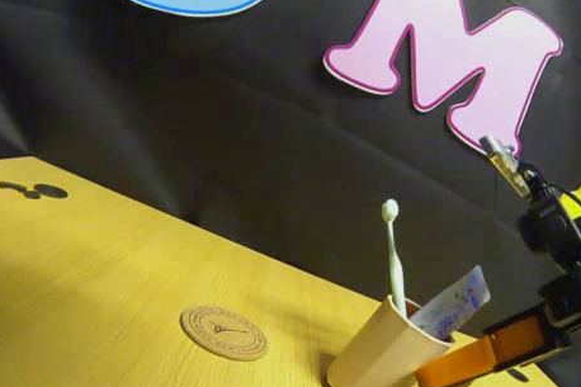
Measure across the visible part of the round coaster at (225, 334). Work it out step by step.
Real span ≈ 9.7 cm
Edges: (181, 314), (266, 351)
Span in pixels = sqrt((266 - 181)^2 + (351 - 314)^2) = 93 px
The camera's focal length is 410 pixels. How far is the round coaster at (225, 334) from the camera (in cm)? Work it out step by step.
Distance = focal length * real span / span in pixels = 410 * 9.7 / 93 = 42.8 cm
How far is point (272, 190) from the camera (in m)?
0.64
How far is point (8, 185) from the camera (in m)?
0.51
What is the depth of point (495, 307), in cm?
66.6
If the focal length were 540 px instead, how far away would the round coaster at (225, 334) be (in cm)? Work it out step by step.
Distance = focal length * real span / span in pixels = 540 * 9.7 / 93 = 56.3 cm
